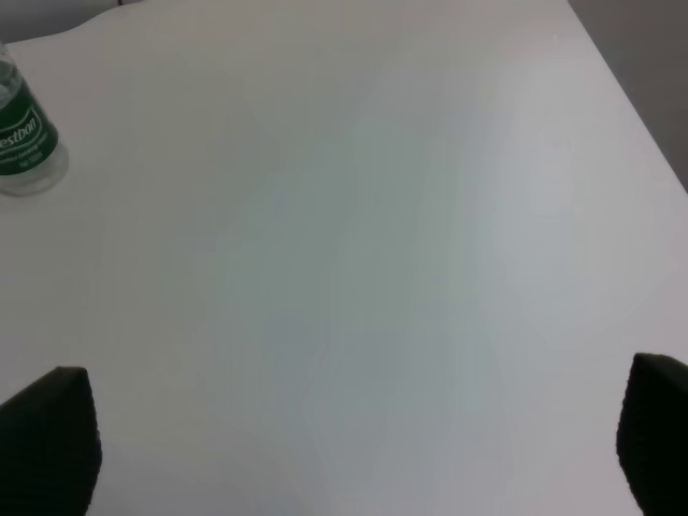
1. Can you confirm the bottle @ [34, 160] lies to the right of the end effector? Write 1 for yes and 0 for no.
0
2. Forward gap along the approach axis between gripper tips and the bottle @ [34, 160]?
29.0 centimeters.
